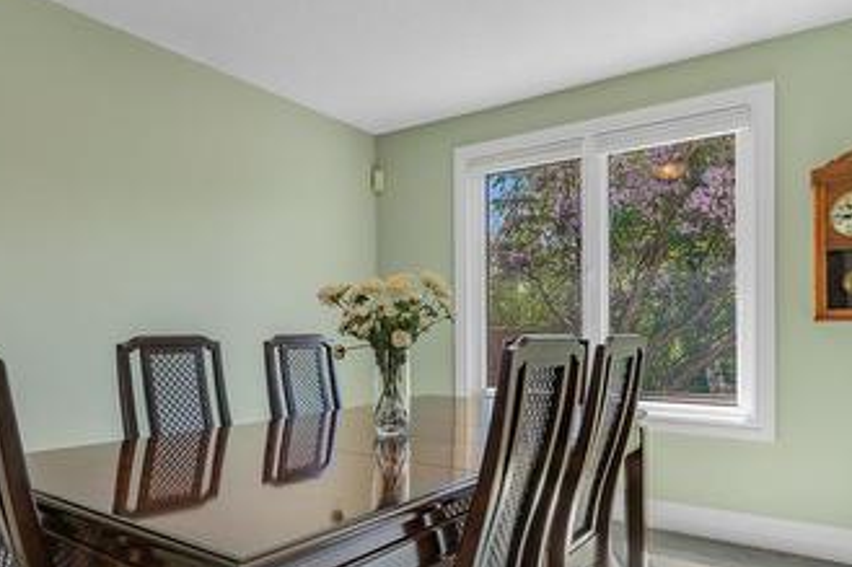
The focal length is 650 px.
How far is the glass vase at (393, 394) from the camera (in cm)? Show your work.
Edge pixels: (391, 350), (391, 439)
True size ≈ 28.5 cm
Apparent size = 439 - 350 = 89 px
Depth = focal length · true size / apparent size = 650 · 28.5 / 89 = 208.1 cm
